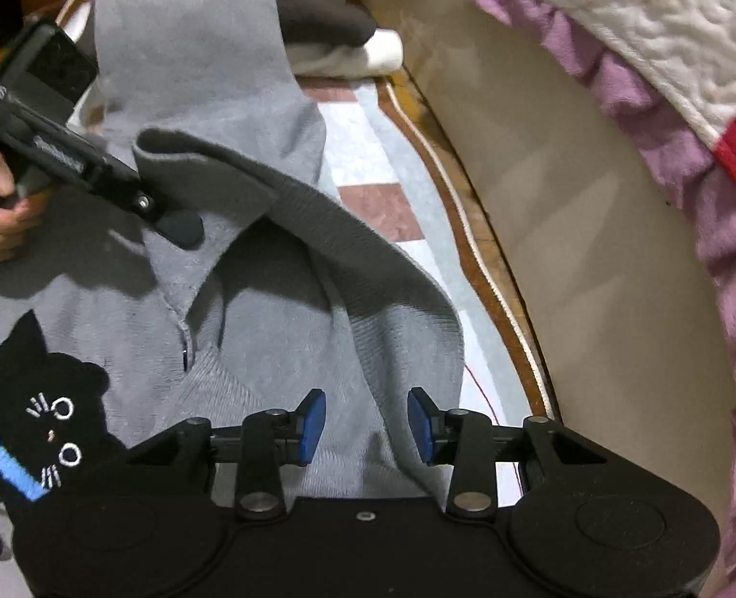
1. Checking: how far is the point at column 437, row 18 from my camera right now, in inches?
Close to 13.2 inches.
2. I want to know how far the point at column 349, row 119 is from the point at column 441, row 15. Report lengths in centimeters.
Somewhere around 18.7 centimeters.
